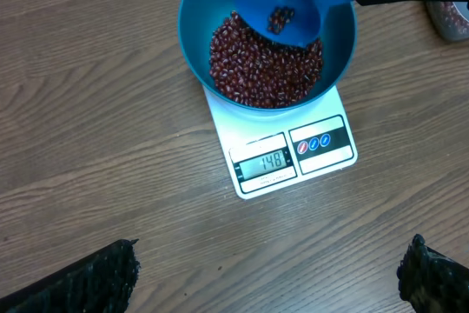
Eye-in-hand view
Operator: Should the jaws be shifted right to match up with the small blue scoop?
Robot: yep
Operator: Needed: the hand-frame displacement taking the fingertips to the blue bowl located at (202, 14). (in centimeters)
Robot: left by 7.4 cm / up by 7.7 cm / forward by 25.6 cm
Operator: on the wrist cam picture how far up or down is the small blue scoop from where the fingers aim
(in centimeters)
Robot: up by 5.9 cm
Operator: In the direction the gripper is pointing, how far off is the display located at (268, 162)? (in centimeters)
Robot: 22.7 cm
